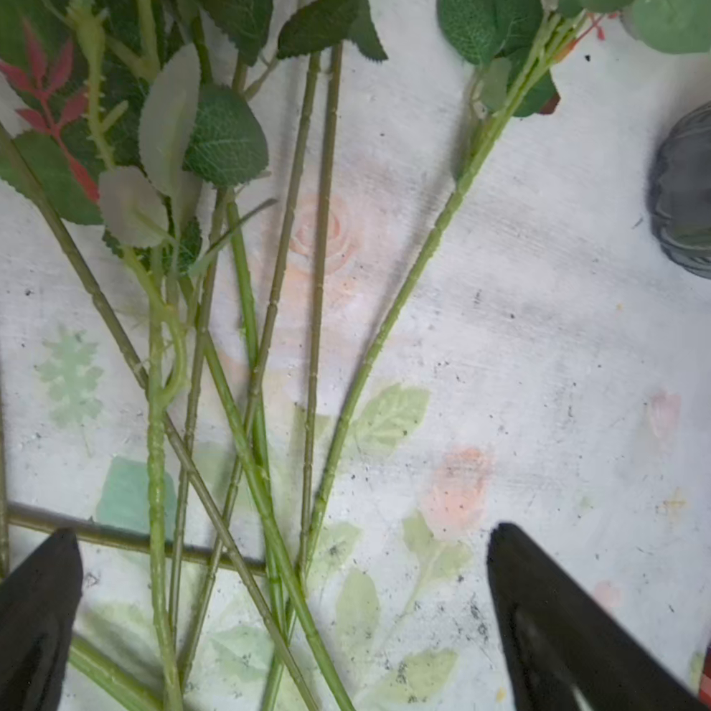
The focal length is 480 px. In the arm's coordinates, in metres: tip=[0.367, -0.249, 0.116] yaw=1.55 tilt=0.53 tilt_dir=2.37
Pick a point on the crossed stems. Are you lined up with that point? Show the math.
Crossed stems: pixel (154, 425)
Spot straight below the gripper: (195, 399)
Error right in the image ~ -0.017 m
Error up in the image ~ 0.000 m
Image right, in the arm's axes = (cos(yaw), sin(yaw)) = (cos(1.55), sin(1.55)) = (0.021, 1.000)
Image up, in the arm's axes = (-sin(yaw), cos(yaw)) = (-1.000, 0.021)
Move = error right * image right + error up * image up = -0.017 * (0.021, 1.000) + 0.000 * (-1.000, 0.021) = (0.000, -0.017) m
Target = tip + move = (0.367, -0.249) + (0.000, -0.017) = (0.367, -0.266) m
Distance to move = sqrt(0.000**2 + (-0.017)**2) = 0.017 m
Lined up (within 0.02 m)? 0.017 < 0.02, so yes
